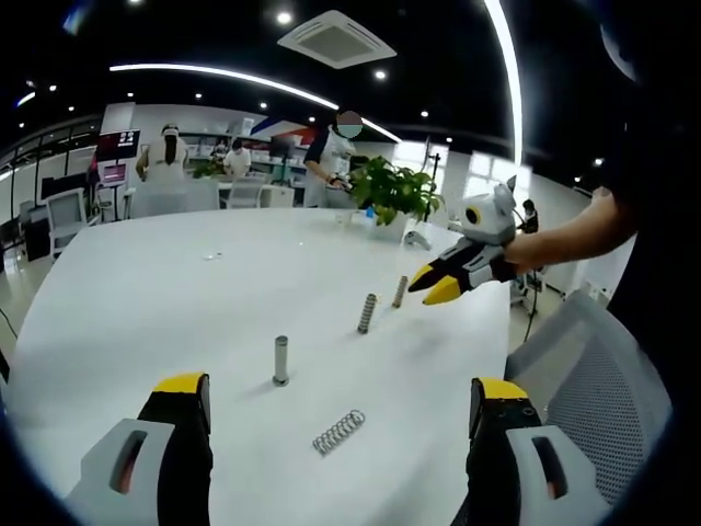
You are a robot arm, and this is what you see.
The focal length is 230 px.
Taking depth into account, point 392,144 and the bare pin @ 280,359 are 6177 mm apart.
Taking depth into account, the loose spring @ 338,432 and point 221,375 are 129 mm apart.
Taking depth into account, point 272,277 and point 252,106 are 5457 mm apart.
Taking depth into account, point 271,132 and point 311,105 are 1203 mm apart.
